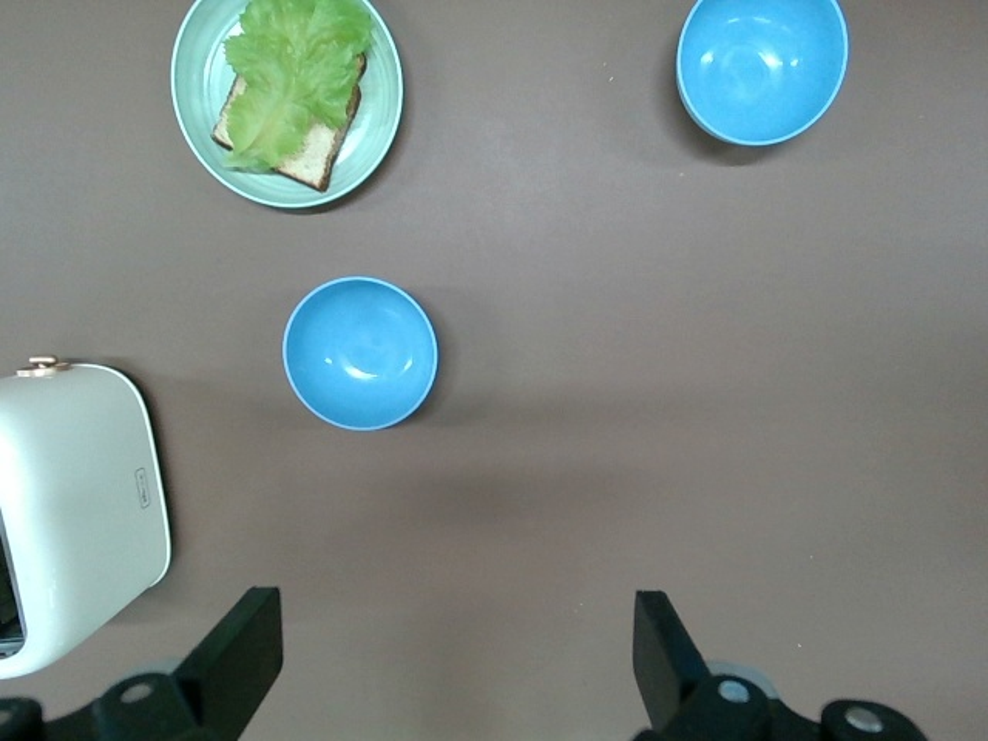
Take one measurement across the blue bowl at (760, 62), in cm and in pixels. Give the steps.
Actual size ≈ 13.2 cm
Opposite edges: (676, 72), (845, 72)
Apparent size = 845 - 676 = 169 px
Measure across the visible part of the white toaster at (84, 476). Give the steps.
Actual size ≈ 23.9 cm
Opposite edges: (84, 365), (84, 639)
Apparent size = 639 - 365 = 274 px
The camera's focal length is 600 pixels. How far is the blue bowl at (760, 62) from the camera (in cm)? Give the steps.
Distance = focal length * actual size / apparent size = 600 * 13.2 / 169 = 46.9 cm
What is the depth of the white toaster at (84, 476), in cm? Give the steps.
Distance = focal length * actual size / apparent size = 600 * 23.9 / 274 = 52.3 cm
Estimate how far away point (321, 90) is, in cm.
49.9
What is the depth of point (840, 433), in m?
0.576
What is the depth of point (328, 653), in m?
0.628
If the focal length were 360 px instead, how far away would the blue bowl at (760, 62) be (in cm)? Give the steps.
Distance = focal length * actual size / apparent size = 360 * 13.2 / 169 = 28.1 cm
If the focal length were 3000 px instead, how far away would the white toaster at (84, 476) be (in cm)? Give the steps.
Distance = focal length * actual size / apparent size = 3000 * 23.9 / 274 = 261.7 cm
